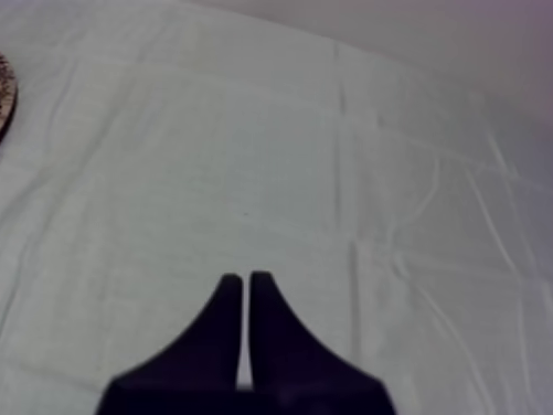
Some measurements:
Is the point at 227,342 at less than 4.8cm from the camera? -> nope
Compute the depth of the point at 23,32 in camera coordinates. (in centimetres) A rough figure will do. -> Roughly 45cm from the viewpoint.
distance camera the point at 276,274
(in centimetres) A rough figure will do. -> It's about 32cm away.
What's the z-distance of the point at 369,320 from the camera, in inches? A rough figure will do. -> Maybe 12in.
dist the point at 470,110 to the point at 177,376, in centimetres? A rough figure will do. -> I'd say 62cm.
